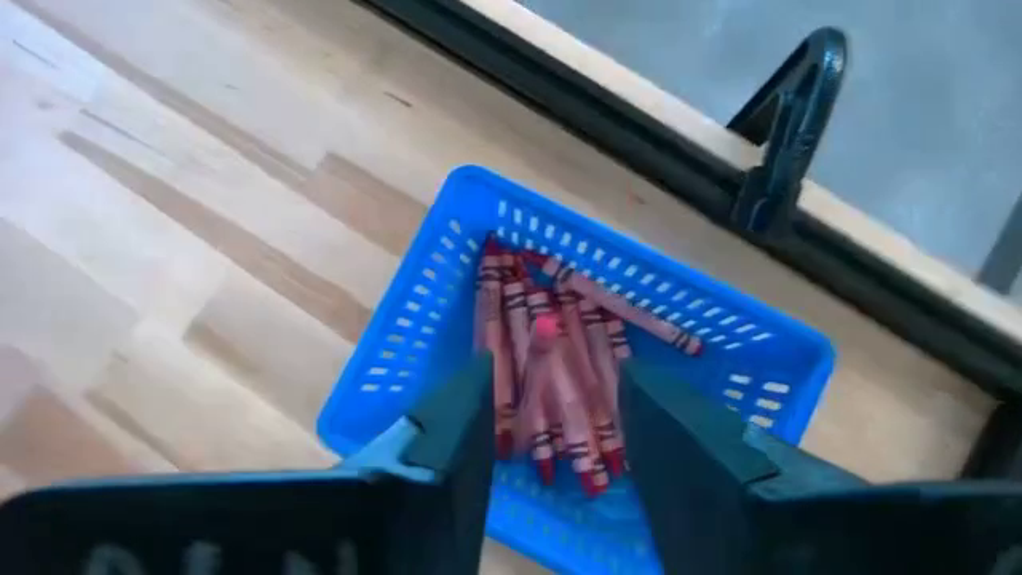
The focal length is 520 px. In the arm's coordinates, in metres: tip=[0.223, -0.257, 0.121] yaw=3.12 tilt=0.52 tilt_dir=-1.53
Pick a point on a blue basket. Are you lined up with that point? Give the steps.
Blue basket: pixel (384, 374)
Where the gripper would land: (554, 373)
Error right in the picture ≈ -0.066 m
Error up in the picture ≈ 0.000 m
Picture right, in the arm's axes = (cos(yaw), sin(yaw)) = (cos(3.12), sin(3.12)) = (-1.000, 0.022)
Picture up, in the arm's axes = (-sin(yaw), cos(yaw)) = (-0.022, -1.000)
Move = error right · picture right + error up · picture up = -0.066 · (-1.000, 0.022) + 0.000 · (-0.022, -1.000) = (0.066, -0.001) m
Goal = tip + move = (0.223, -0.257) + (0.066, -0.001) = (0.289, -0.258) m
Distance to move = √(0.066² + (-0.001)²) = 0.066 m
Lined up (within 0.02 m)? 0.066 ≥ 0.02, so no
